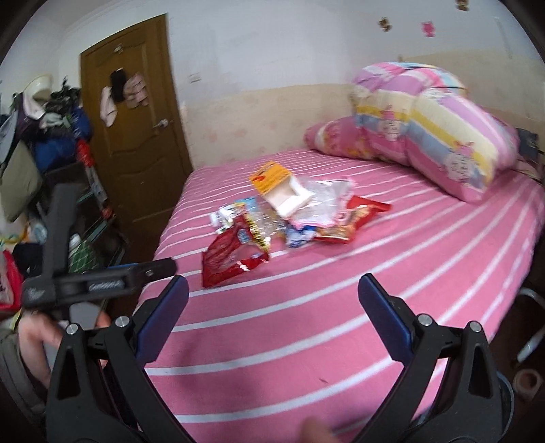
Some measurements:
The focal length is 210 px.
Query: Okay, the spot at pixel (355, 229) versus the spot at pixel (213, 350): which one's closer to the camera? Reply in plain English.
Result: When the spot at pixel (355, 229) and the spot at pixel (213, 350) are compared by distance to the camera, the closer is the spot at pixel (213, 350).
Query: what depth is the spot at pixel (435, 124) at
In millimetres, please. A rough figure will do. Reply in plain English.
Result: The distance between the camera and the spot at pixel (435, 124) comes out to 424 mm.
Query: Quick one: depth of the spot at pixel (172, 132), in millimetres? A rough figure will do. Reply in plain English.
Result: The spot at pixel (172, 132) appears at a camera distance of 1417 mm.
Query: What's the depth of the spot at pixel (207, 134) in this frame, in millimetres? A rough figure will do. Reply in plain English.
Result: The camera sees the spot at pixel (207, 134) at a depth of 1543 mm.
